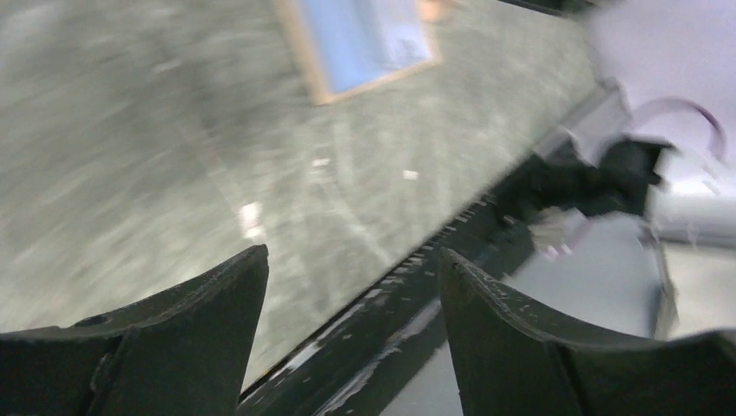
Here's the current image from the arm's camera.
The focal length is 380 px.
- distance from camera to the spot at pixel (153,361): 3 in.
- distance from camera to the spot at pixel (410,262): 16 in.
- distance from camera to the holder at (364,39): 14 in.
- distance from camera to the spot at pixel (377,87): 15 in.
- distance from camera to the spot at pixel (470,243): 18 in.
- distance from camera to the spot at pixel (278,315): 13 in.
